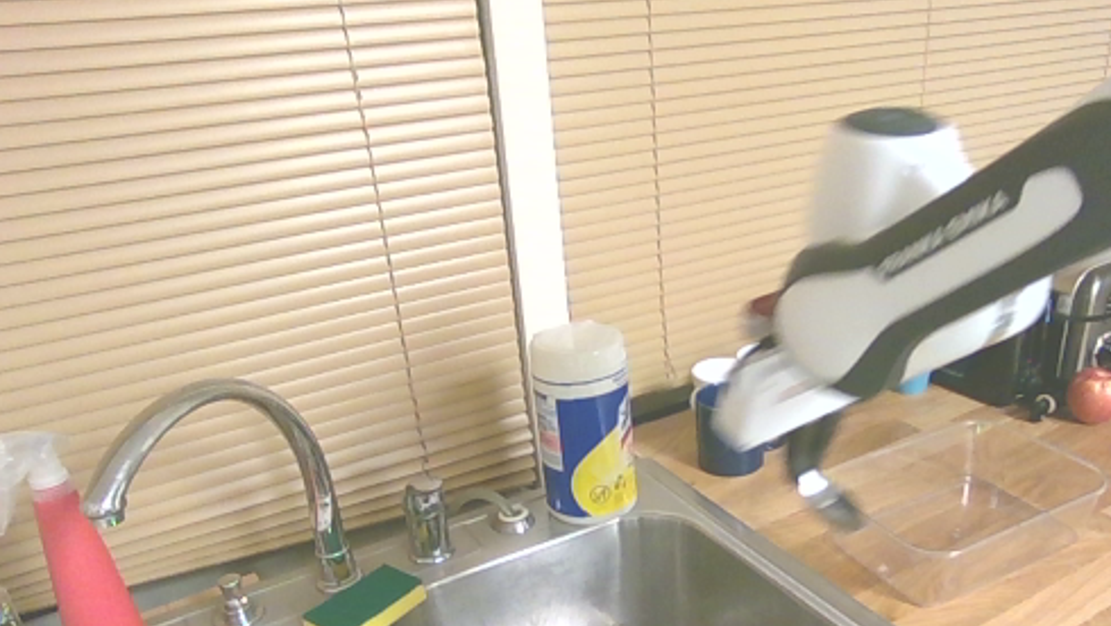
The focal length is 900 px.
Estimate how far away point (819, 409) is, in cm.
75.0
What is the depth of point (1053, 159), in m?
0.42
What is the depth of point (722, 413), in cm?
73.4
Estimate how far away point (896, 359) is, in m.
0.53
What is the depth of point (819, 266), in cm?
55.2
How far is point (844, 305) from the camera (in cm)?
53.3
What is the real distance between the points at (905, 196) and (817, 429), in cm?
24.4
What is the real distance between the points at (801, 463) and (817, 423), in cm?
5.4
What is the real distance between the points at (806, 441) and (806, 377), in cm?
8.8
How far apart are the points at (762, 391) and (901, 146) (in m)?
0.20
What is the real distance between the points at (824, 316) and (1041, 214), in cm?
14.2
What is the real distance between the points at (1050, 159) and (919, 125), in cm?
19.2
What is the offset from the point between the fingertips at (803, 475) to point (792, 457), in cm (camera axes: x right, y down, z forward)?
-1.4, -1.8, -1.6
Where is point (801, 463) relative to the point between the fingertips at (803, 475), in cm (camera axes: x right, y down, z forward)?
-0.8, -1.3, -2.6
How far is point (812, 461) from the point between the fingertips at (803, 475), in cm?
3.2
